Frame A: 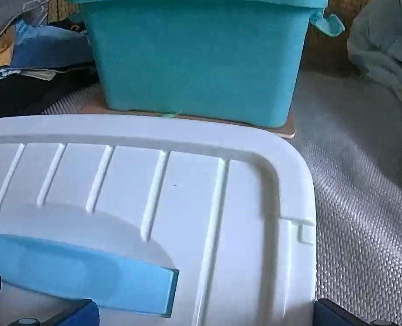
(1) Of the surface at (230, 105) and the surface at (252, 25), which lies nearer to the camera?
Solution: The surface at (252, 25).
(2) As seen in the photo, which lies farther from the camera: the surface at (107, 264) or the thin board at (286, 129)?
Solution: The thin board at (286, 129).
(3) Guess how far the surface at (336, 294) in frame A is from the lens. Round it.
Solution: 0.19 meters.
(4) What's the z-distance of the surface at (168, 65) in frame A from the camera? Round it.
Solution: 0.33 meters.
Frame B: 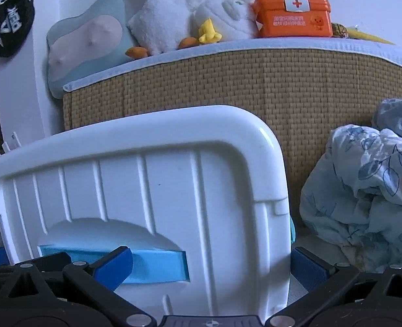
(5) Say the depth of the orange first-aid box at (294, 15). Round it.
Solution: 0.49 meters.
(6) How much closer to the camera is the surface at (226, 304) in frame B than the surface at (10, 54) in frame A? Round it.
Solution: 0.28 meters.
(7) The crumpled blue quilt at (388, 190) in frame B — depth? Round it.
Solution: 0.23 meters.
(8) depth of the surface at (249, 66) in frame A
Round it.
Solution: 0.30 meters.
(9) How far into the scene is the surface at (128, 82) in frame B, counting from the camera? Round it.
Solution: 0.55 meters.
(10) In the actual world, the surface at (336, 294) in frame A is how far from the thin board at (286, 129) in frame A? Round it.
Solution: 0.20 meters.
